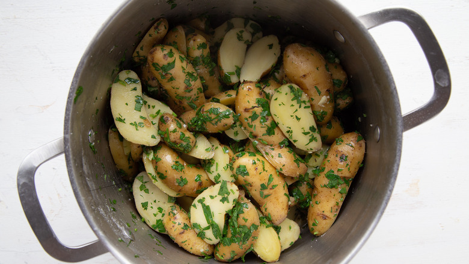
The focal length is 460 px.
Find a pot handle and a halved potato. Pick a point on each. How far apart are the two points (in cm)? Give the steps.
Pot handle: pixel (430, 57), depth ≈ 30.9 cm
Halved potato: pixel (131, 110), depth ≈ 33.4 cm
Difference in the image plane ≈ 21.0 cm
Depth difference = 33.4 - 30.9 = 2.5 cm
Straight-line distance = √(difference in the image plane² + depth difference²) = √(21.0² + 2.5²) = 21.1 cm
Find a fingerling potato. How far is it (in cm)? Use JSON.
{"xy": [311, 78], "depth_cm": 34.3}
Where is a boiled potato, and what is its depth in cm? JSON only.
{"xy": [334, 181], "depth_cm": 34.1}
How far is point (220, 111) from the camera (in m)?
0.339
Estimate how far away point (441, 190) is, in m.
0.411
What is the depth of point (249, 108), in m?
0.341
